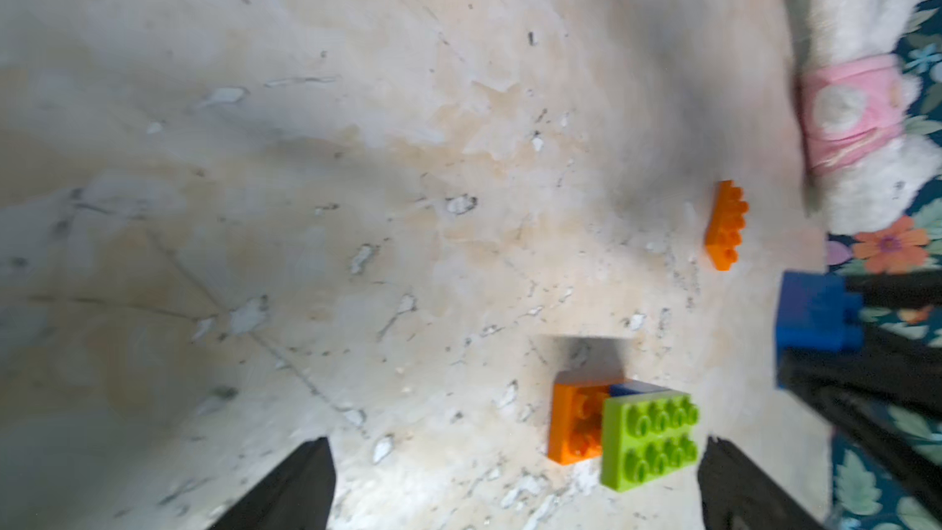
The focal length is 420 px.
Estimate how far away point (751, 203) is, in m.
0.40
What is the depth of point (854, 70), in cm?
48.0
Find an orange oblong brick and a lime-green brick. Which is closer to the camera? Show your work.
Orange oblong brick: at (724, 233), depth ≈ 32.3 cm
Lime-green brick: at (649, 446), depth ≈ 18.0 cm
Comparison: 18.0 < 32.3
Answer: lime-green brick
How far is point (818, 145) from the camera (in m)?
0.53
